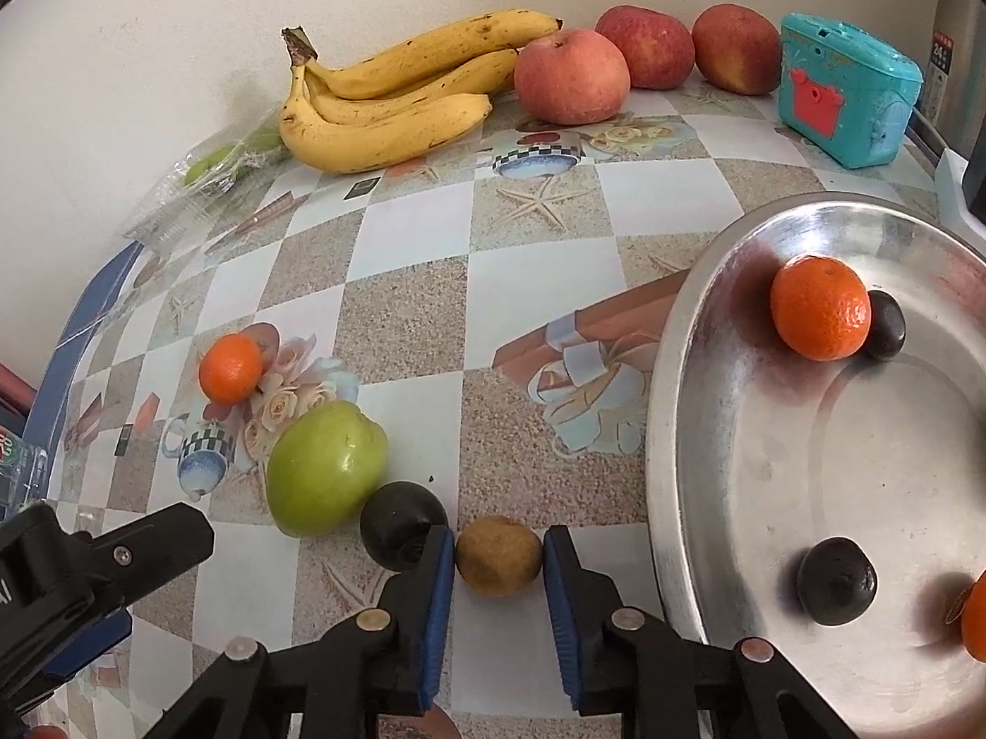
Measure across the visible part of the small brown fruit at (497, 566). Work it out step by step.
Physical span ≈ 2.3 cm
Edges: (496, 597), (500, 516)
Apparent span = √((500 − 496)² + (597 − 516)²) = 81 px
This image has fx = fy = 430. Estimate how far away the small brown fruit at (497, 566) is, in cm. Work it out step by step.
Depth = focal length × physical span / apparent span = 430 × 2.3 / 81 = 12.2 cm
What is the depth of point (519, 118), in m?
0.246
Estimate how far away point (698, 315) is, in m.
0.115
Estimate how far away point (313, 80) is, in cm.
23.7
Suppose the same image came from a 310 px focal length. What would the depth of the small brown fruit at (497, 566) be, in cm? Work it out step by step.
Depth = focal length × physical span / apparent span = 310 × 2.3 / 81 = 8.8 cm
